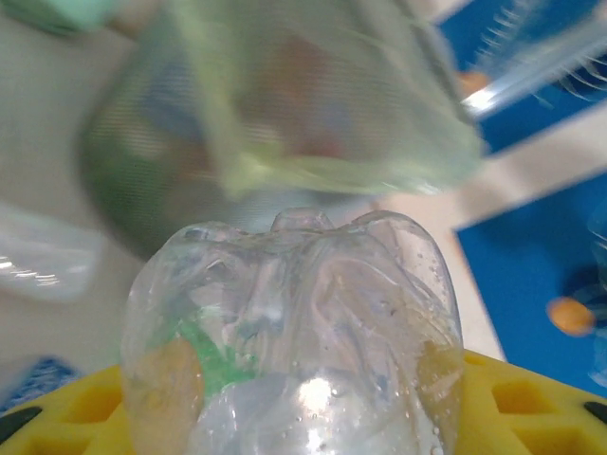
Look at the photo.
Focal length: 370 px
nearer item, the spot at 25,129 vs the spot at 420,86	spot at 420,86
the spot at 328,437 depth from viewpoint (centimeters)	4.4
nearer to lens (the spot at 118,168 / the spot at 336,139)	spot at 336,139
